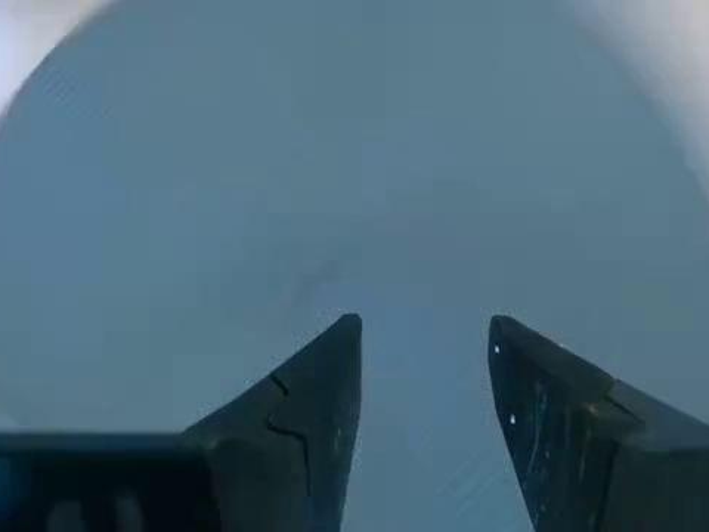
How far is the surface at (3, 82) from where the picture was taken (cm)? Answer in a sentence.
The camera depth at the surface at (3, 82) is 26.7 centimeters.
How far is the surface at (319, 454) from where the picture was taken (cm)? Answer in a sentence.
The camera depth at the surface at (319, 454) is 6.4 centimeters.
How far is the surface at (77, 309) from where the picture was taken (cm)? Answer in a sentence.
The camera depth at the surface at (77, 309) is 22.7 centimeters.
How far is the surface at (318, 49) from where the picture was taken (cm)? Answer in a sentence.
The camera depth at the surface at (318, 49) is 23.1 centimeters.
